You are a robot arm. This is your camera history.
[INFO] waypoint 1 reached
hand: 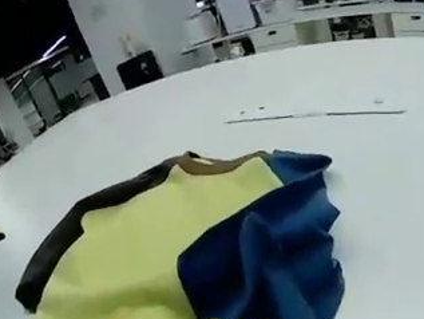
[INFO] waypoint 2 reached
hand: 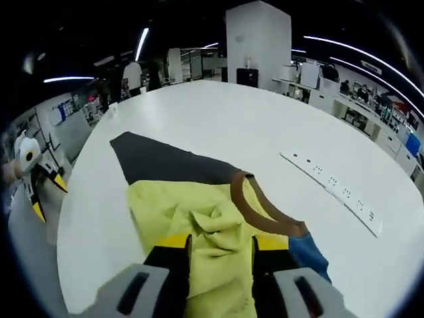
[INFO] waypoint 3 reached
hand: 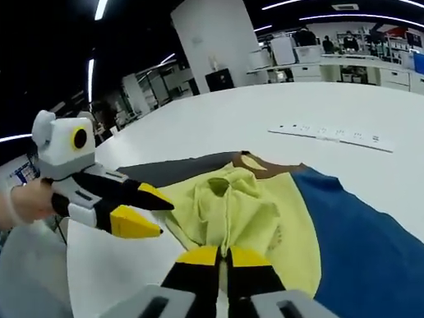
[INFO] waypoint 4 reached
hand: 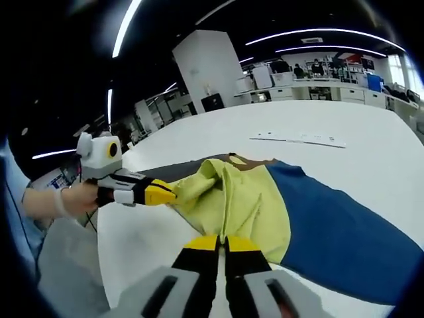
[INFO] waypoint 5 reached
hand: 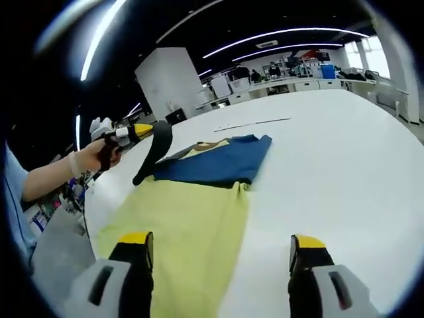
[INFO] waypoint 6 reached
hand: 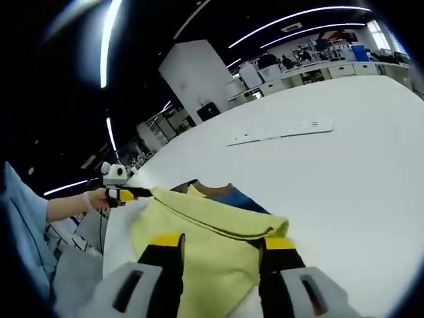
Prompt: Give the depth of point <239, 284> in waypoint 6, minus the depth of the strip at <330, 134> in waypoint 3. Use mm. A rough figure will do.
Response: -204

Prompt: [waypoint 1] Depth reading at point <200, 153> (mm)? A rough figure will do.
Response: 415

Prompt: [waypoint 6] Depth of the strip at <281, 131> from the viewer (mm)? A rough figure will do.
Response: 307

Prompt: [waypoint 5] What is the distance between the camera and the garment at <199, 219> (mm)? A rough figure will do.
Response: 187

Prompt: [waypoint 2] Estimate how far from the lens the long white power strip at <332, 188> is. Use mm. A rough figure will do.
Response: 196

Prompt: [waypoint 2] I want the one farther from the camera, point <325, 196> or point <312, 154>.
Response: point <312, 154>

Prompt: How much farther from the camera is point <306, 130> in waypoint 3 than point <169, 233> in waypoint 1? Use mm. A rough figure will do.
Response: 91

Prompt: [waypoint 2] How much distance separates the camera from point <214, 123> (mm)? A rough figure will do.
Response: 430

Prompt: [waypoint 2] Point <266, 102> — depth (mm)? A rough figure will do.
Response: 631

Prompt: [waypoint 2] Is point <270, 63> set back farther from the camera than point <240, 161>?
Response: Yes.

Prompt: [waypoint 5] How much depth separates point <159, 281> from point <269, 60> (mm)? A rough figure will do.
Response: 4090

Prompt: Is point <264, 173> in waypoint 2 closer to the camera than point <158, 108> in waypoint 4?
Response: Yes.

